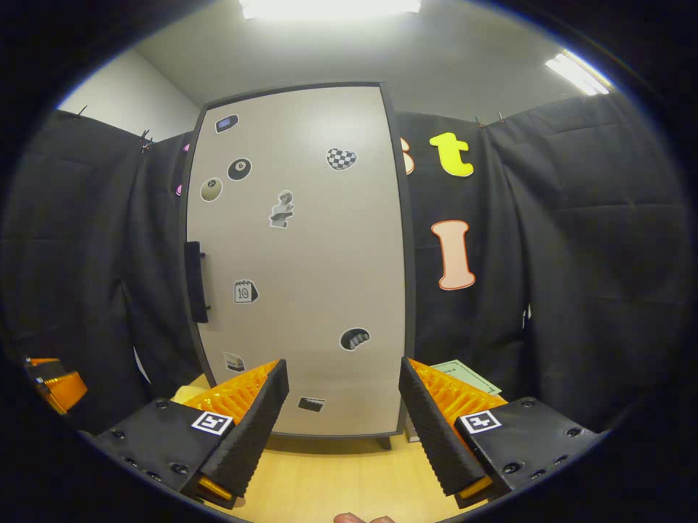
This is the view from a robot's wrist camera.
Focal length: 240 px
Compared with the spot at (170, 327), is the spot at (281, 234) closer to the camera?
Yes.
Distance of the spot at (473, 155) from the lens?
33.4 inches.
between the spot at (523, 171) and the spot at (352, 113) which is further from camera
The spot at (523, 171).
What depth does the camera see the spot at (252, 144) at?
12.7 inches.
